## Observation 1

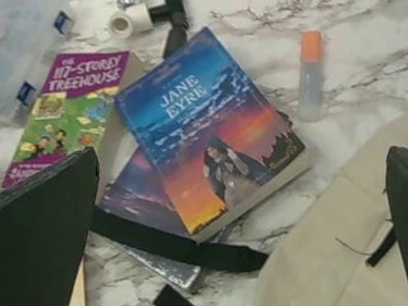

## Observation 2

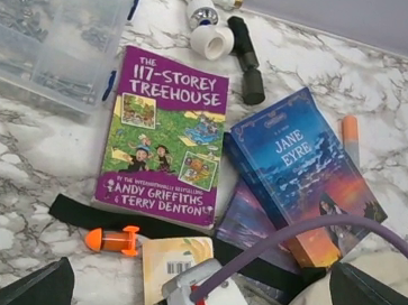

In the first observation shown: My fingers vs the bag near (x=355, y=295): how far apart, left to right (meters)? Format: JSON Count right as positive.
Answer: {"right_m": 0.096}
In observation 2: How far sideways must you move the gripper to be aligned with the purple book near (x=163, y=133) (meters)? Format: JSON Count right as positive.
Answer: {"right_m": -0.057}
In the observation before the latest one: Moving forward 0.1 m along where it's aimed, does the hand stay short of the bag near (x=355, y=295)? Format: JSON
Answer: {"value": false}
